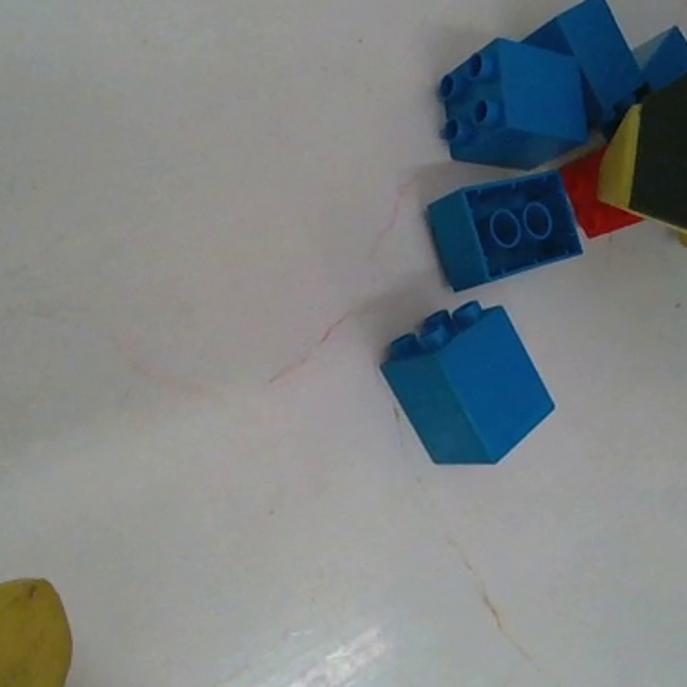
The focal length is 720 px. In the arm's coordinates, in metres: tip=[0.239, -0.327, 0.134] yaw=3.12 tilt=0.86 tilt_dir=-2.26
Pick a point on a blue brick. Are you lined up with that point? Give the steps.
Blue brick: pixel (512, 102)
Going straight down, the gripper lands at: (166, 554)
Offset right in the image ~ 0.093 m
Offset up in the image ~ 0.140 m
Image right, in the arm's axes = (cos(yaw), sin(yaw)) = (cos(3.12), sin(3.12)) = (-1.000, 0.022)
Image up, in the arm's axes = (-sin(yaw), cos(yaw)) = (-0.022, -1.000)
Move = offset right * image right + offset up * image up = 0.093 * (-1.000, 0.022) + 0.140 * (-0.022, -1.000) = (-0.096, -0.138) m
Goal = tip + move = (0.239, -0.327) + (-0.096, -0.138) = (0.143, -0.465) m
Distance to move = sqrt((-0.096)**2 + (-0.138)**2) = 0.168 m
Lined up (within 0.02 m)? 0.168 >= 0.02, so no
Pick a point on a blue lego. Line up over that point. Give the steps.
Blue lego: pixel (465, 381)
Going straight down, the gripper lands at: (166, 554)
Offset right in the image ~ 0.074 m
Offset up in the image ~ 0.047 m
Image right, in the arm's axes = (cos(yaw), sin(yaw)) = (cos(3.12), sin(3.12)) = (-1.000, 0.022)
Image up, in the arm's axes = (-sin(yaw), cos(yaw)) = (-0.022, -1.000)
Move = offset right * image right + offset up * image up = 0.074 * (-1.000, 0.022) + 0.047 * (-0.022, -1.000) = (-0.075, -0.045) m
Goal = tip + move = (0.239, -0.327) + (-0.075, -0.045) = (0.164, -0.372) m
Distance to move = sqrt((-0.075)**2 + (-0.045)**2) = 0.087 m
Lined up to begin with (within 0.02 m)? 0.087 >= 0.02, so no
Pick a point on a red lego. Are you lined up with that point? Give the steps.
Red lego: pixel (585, 168)
Going straight down, the gripper lands at: (166, 554)
Offset right in the image ~ 0.143 m
Offset up in the image ~ 0.135 m
Image right, in the arm's axes = (cos(yaw), sin(yaw)) = (cos(3.12), sin(3.12)) = (-1.000, 0.022)
Image up, in the arm's axes = (-sin(yaw), cos(yaw)) = (-0.022, -1.000)
Move = offset right * image right + offset up * image up = 0.143 * (-1.000, 0.022) + 0.135 * (-0.022, -1.000) = (-0.146, -0.132) m
Goal = tip + move = (0.239, -0.327) + (-0.146, -0.132) = (0.093, -0.459) m
Distance to move = sqrt((-0.146)**2 + (-0.132)**2) = 0.197 m
Lined up (within 0.02 m)? 0.197 >= 0.02, so no
